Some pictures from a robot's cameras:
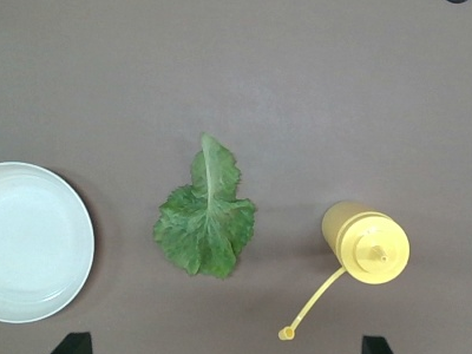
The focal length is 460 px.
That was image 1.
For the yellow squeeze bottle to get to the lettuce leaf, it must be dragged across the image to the left.
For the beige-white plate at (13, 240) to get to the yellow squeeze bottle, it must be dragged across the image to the right.
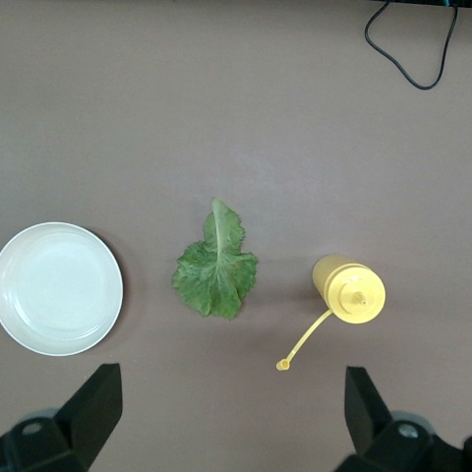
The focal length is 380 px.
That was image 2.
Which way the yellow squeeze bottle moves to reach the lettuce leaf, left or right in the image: left.
